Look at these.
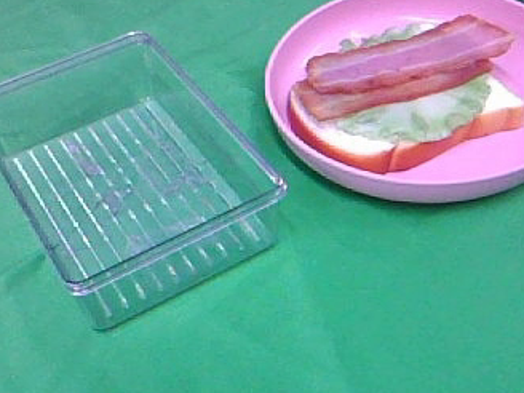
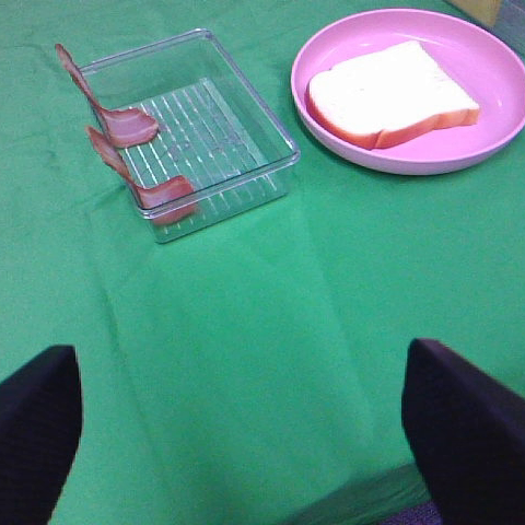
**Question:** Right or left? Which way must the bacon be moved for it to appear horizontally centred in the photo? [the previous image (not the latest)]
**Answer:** Left.

